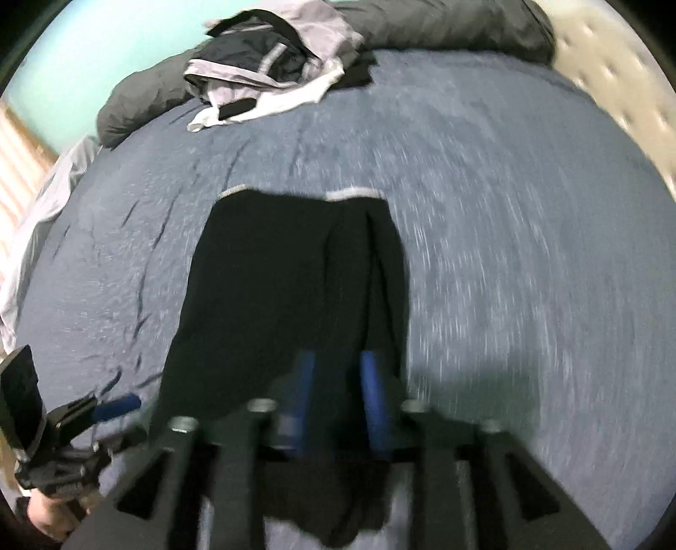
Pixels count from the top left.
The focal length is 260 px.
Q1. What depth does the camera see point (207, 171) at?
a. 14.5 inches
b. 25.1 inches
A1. a

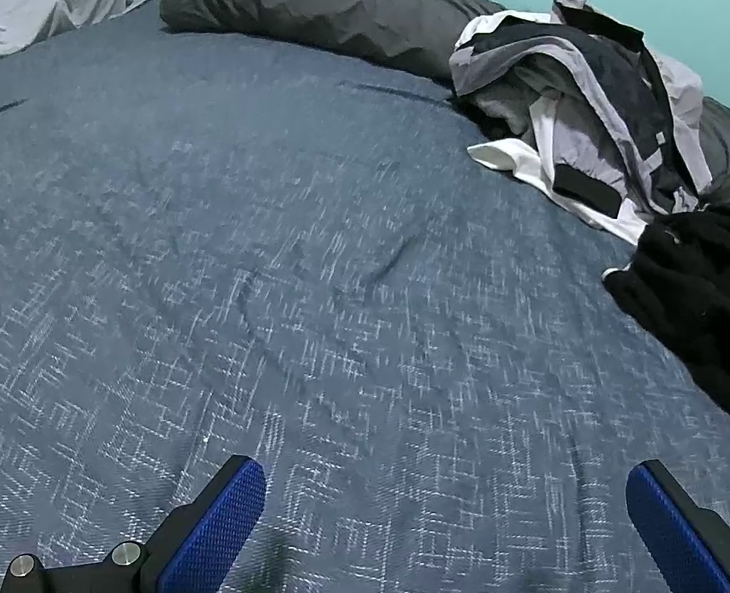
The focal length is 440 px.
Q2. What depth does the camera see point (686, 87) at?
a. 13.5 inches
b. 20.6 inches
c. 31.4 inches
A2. b

